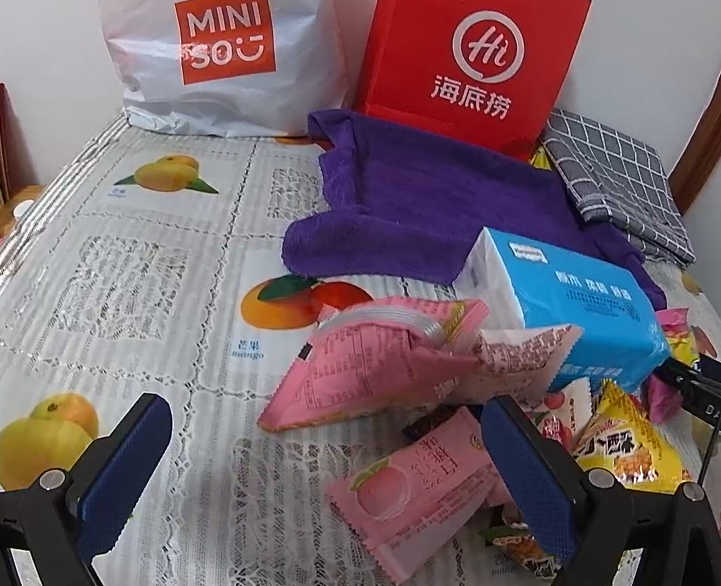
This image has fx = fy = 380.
white Miniso bag pixel:
(216, 13)
folded grey checked cloth position in the image:
(614, 181)
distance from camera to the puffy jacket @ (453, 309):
Can't see any puffy jacket
fruit-print tablecloth in view:
Yes
